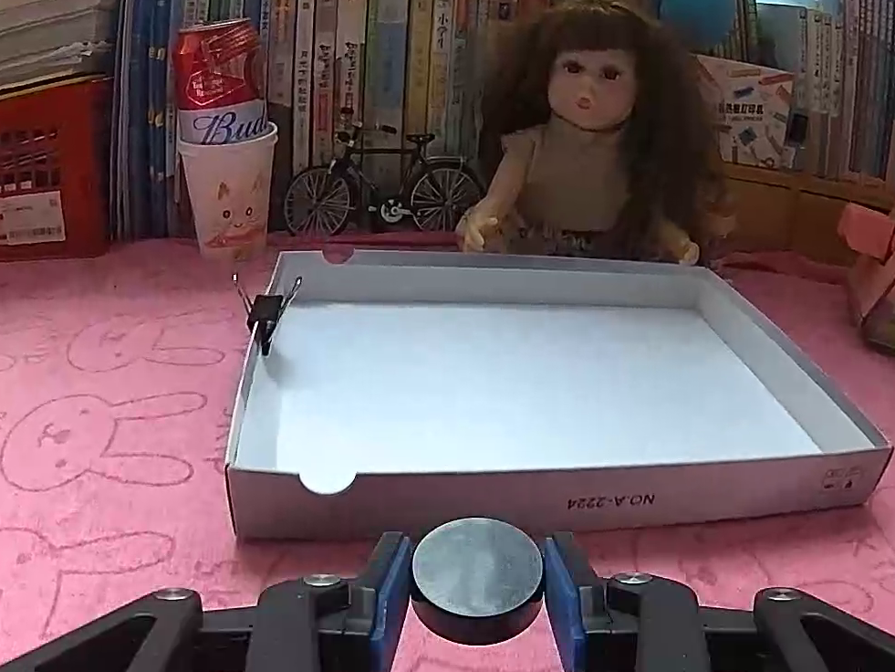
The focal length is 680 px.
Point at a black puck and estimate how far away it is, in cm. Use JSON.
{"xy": [478, 574], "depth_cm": 12.6}
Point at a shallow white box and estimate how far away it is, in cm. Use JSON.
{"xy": [418, 393], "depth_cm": 35.4}
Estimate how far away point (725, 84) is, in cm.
54.8
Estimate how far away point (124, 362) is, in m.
0.35
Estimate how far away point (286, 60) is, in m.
0.51
